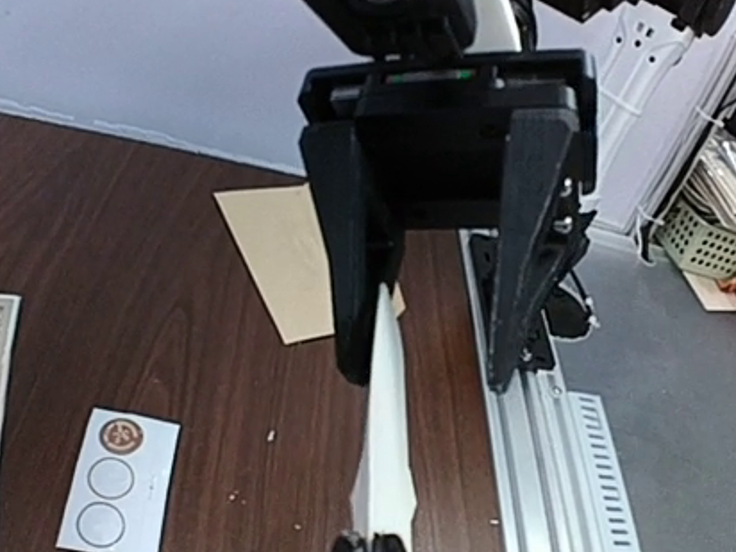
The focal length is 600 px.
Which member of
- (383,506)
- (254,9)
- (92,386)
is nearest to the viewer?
(383,506)

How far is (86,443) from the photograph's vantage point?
0.387 meters

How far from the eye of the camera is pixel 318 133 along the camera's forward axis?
186 mm

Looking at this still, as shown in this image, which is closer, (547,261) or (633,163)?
(547,261)

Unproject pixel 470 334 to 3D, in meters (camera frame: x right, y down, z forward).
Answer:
(0.101, 0.058, 0.586)

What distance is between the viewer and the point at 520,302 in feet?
0.536

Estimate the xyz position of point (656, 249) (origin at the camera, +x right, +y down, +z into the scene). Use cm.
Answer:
(42.2, -3.6, 81.2)

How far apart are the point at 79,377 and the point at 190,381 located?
3.48 inches

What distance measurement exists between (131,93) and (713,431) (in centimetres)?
79.9

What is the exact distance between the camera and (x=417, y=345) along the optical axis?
0.556 meters

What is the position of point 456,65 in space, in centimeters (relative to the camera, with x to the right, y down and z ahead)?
(2.9, -6.7, 18.4)

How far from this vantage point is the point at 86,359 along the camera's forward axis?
0.440 m

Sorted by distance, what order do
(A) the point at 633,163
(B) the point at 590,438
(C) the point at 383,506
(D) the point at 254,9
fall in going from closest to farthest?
1. (C) the point at 383,506
2. (B) the point at 590,438
3. (D) the point at 254,9
4. (A) the point at 633,163

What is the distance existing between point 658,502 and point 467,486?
0.624 ft

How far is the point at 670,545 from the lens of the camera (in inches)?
17.47

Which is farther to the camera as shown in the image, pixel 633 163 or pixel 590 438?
pixel 633 163

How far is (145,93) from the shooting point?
0.706 m

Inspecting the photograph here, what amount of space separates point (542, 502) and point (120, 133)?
629mm

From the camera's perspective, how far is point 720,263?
0.764 meters

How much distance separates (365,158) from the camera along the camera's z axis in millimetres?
189

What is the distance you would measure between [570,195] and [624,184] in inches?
25.78

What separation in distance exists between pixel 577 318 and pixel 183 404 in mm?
422

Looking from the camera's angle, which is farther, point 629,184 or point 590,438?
point 629,184
